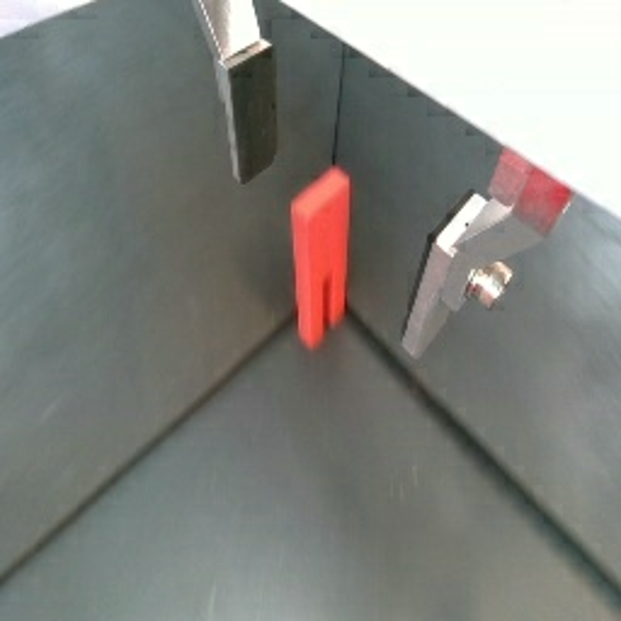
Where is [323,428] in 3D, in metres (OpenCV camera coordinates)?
(0.015, 0.062, 0.272)

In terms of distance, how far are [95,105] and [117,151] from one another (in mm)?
24

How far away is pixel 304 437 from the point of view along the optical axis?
0.270m

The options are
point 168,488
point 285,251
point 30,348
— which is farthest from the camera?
point 285,251

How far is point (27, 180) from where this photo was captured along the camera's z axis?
0.751 ft

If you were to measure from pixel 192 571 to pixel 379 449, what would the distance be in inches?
5.26

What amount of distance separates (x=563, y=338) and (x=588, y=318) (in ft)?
0.049

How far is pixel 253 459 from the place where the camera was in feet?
0.864

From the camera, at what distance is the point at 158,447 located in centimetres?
27.0

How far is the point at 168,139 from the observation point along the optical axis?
10.44 inches

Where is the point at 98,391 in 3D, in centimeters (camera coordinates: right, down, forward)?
(-13.5, 3.9, 24.9)

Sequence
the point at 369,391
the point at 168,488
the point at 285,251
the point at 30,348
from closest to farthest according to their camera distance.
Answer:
the point at 30,348
the point at 168,488
the point at 369,391
the point at 285,251

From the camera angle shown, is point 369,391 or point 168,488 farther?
point 369,391

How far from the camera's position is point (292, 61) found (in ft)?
1.006

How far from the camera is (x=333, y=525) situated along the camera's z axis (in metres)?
0.241

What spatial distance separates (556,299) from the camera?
9.08 inches

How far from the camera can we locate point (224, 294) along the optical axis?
0.939 ft

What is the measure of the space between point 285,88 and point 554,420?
0.261m

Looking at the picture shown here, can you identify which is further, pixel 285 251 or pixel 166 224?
pixel 285 251

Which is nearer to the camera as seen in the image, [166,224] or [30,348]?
[30,348]

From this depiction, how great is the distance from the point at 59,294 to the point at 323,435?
0.187m

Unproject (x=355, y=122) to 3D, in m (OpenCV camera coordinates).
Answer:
(0.044, -0.120, 0.319)

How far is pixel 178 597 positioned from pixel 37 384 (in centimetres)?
13.1
